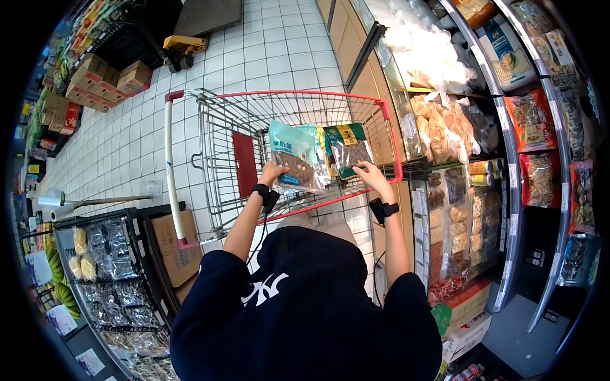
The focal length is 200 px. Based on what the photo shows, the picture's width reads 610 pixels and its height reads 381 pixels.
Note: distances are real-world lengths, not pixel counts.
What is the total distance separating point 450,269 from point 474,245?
20.9 centimetres

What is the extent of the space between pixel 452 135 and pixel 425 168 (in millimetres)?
194

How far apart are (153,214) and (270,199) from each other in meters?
0.987

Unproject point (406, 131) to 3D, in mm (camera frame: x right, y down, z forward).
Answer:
(419, -241, 745)

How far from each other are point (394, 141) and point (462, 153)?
0.332m

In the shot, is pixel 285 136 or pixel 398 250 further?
pixel 285 136

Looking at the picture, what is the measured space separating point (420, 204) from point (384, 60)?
2.217 ft

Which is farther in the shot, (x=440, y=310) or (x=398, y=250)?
(x=440, y=310)

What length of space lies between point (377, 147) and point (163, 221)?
138.0 cm

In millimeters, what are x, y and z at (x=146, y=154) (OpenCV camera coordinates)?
(-1617, -331, 1413)

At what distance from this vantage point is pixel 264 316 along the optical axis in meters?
0.215

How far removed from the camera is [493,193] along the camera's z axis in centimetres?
72.5

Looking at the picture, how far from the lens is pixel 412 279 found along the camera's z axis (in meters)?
0.351

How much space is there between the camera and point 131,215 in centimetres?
72.7

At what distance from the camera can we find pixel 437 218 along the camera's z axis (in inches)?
28.70

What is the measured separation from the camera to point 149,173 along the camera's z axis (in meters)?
1.414

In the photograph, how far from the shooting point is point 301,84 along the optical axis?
1.506m

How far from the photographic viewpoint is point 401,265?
0.424 m

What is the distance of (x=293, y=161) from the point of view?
0.727 metres

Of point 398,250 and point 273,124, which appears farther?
point 273,124

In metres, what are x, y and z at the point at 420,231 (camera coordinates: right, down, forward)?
(0.487, 0.192, 0.746)
